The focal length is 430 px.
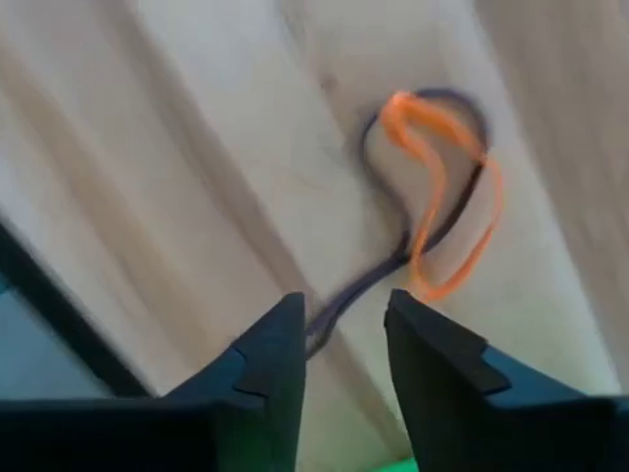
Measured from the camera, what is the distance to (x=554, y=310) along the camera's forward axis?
0.518 ft

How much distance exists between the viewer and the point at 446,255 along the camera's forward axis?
15.2 centimetres

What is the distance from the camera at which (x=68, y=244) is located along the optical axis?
167mm

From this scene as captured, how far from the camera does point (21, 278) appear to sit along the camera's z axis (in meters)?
0.175

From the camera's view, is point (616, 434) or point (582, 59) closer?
point (616, 434)

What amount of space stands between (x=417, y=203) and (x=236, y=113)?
0.068 m

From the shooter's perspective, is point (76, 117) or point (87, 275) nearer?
point (76, 117)

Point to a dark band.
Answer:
(375,274)

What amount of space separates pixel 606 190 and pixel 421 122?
6.5cm

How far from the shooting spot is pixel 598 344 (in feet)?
0.532

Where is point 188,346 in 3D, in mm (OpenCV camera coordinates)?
(-54, 48, 182)

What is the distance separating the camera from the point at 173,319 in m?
0.177

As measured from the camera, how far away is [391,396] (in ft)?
0.598

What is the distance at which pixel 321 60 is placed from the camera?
0.430 ft

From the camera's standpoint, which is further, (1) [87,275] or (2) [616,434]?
(1) [87,275]

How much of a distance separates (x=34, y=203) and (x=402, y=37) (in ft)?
0.479

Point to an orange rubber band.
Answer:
(447, 197)

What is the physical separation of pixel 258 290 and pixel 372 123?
0.076 metres

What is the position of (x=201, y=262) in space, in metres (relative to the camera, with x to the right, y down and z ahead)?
(-0.044, 0.010, 0.164)
